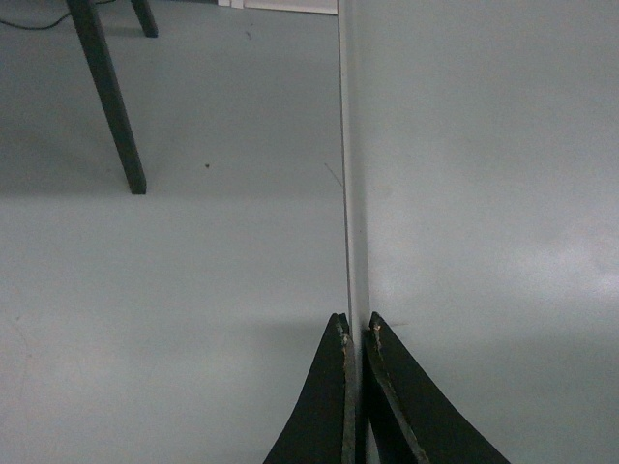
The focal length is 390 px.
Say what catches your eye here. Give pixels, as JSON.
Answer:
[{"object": "dark table leg", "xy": [111, 107]}]

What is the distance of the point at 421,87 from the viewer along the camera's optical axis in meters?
0.126

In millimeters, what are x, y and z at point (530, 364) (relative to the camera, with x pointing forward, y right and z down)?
(108, 58, 35)

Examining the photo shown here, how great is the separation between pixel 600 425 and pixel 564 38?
132 mm

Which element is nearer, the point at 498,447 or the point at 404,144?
the point at 498,447

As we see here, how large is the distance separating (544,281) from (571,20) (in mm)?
103

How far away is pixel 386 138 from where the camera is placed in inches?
4.56

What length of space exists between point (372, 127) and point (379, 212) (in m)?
0.025

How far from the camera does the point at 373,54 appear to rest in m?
0.125

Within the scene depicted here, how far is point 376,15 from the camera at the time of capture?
0.447ft

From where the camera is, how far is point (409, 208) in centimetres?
11.6

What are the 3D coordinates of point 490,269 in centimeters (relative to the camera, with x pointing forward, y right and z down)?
(11.5, 5.0, 0.9)

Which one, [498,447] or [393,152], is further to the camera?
[393,152]

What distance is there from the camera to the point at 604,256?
121mm

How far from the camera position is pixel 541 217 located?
0.401 ft

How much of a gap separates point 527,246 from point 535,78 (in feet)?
0.209

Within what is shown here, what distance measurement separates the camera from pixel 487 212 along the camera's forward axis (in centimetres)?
12.2

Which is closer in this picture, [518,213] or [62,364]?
[518,213]
